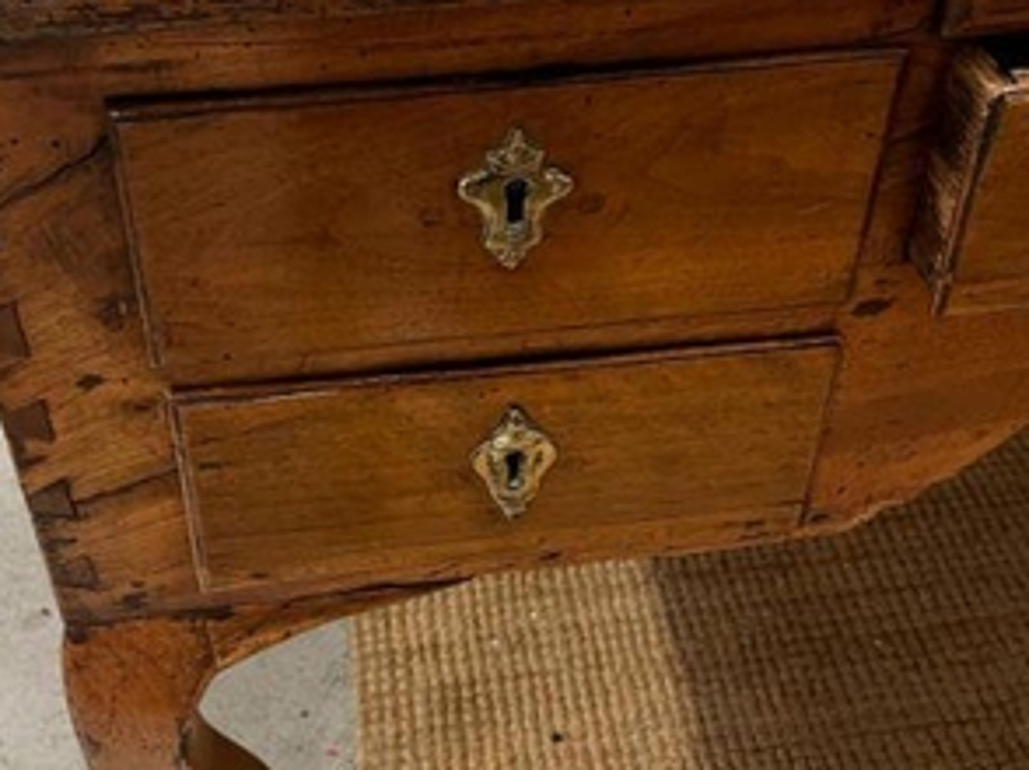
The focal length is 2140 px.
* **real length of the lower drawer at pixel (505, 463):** 36 cm
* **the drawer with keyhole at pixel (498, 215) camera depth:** 111 cm
